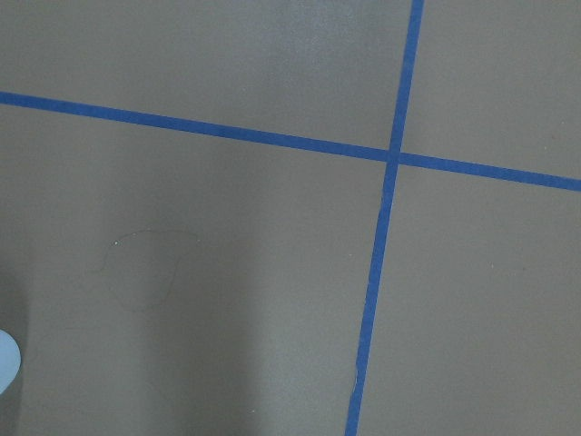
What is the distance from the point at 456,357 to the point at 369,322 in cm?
8.2

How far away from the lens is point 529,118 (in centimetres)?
36.1

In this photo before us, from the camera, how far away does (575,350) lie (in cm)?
36.5

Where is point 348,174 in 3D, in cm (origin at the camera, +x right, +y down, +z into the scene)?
(4.9, -3.6, 35.9)

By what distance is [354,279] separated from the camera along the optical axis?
0.361m

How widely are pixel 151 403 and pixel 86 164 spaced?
8.35 inches

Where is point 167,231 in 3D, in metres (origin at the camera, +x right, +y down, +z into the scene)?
(-0.105, 0.012, 0.358)

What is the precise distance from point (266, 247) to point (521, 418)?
0.882 feet

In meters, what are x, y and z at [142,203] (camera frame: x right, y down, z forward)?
(-0.126, -0.011, 0.357)

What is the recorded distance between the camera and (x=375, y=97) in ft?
1.176

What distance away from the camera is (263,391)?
0.362 metres

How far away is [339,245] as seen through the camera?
1.183 ft

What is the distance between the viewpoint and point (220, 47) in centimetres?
35.6

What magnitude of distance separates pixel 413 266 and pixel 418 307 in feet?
0.117

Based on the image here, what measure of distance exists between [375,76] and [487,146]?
0.113 m

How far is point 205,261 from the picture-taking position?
0.359m

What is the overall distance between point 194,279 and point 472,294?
0.789 ft

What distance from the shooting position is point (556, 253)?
0.363m
